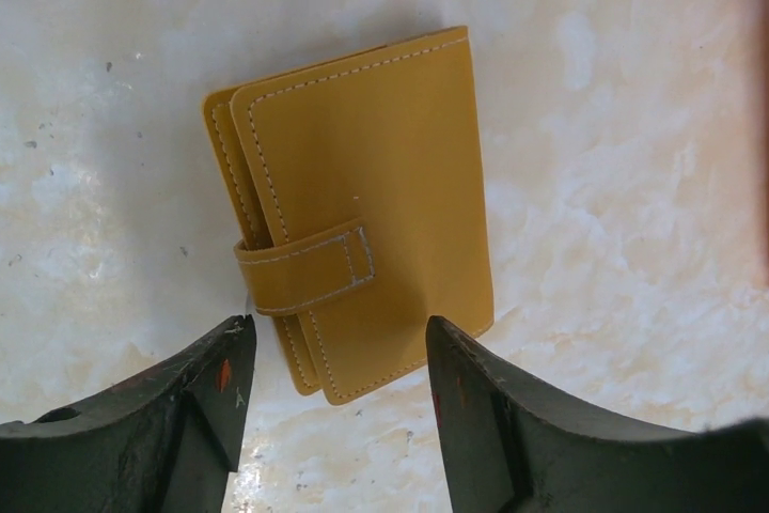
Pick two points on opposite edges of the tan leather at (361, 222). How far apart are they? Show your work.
Physical size ≈ 8.0 cm
Edge pixels: (235, 251), (483, 196)
Apparent size = √((483 - 235)² + (251 - 196)²) = 254 px
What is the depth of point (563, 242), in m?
0.19
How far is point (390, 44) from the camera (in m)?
0.12
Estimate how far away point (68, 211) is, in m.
0.13
